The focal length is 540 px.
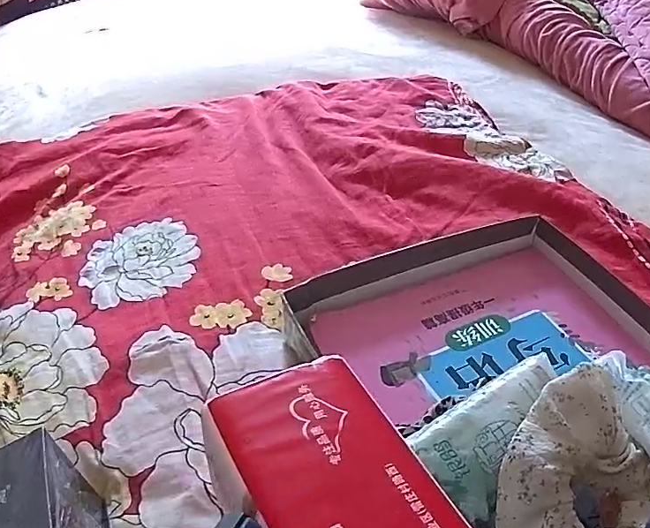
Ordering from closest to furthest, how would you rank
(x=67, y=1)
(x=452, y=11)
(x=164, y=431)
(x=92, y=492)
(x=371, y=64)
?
(x=92, y=492) → (x=164, y=431) → (x=371, y=64) → (x=452, y=11) → (x=67, y=1)

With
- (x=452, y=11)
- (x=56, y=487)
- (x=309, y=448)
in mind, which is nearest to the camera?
(x=309, y=448)

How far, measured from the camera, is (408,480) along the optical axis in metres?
0.191

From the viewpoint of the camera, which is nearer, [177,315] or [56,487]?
[56,487]

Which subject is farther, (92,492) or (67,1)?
(67,1)

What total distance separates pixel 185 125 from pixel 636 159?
55.8 cm

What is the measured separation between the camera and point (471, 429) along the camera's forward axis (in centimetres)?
21.3

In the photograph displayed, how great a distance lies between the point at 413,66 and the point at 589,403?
2.370 ft

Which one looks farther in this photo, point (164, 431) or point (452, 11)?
point (452, 11)

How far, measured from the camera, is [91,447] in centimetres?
29.9

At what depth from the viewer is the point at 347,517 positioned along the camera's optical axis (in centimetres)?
17.7

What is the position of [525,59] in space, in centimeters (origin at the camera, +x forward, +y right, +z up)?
(89.0, 33.7, 38.4)

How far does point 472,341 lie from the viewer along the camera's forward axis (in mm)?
353

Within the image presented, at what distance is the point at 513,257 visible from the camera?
1.379ft

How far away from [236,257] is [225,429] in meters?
0.238

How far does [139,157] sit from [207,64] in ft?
1.059

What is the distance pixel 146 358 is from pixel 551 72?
786 millimetres

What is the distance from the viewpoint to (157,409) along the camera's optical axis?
316 mm

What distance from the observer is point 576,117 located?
704 mm

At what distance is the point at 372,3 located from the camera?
1.142 meters

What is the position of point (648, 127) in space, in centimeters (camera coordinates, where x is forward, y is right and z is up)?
(66.5, 44.5, 21.8)

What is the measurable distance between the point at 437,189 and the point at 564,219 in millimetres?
120

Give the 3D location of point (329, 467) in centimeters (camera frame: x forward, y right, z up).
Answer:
(19.4, 0.0, -7.6)
